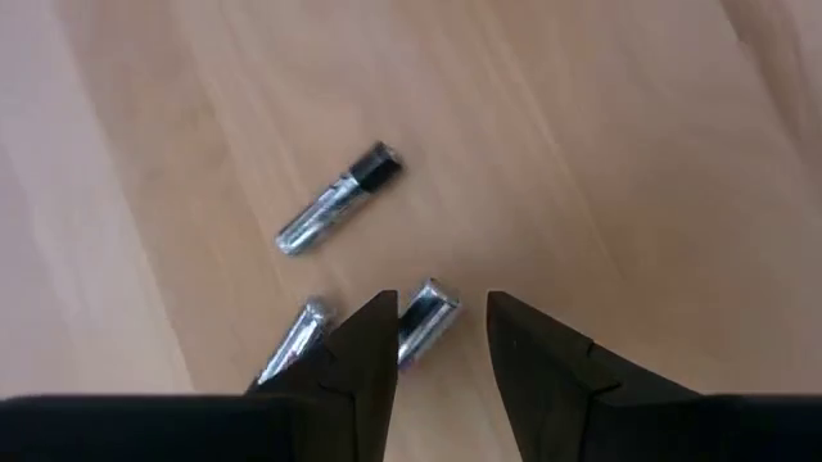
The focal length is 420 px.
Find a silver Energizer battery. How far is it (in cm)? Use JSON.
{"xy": [378, 166], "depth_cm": 11.5}
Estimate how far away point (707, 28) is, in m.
0.10
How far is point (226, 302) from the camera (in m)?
0.14
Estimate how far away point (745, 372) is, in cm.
9.9
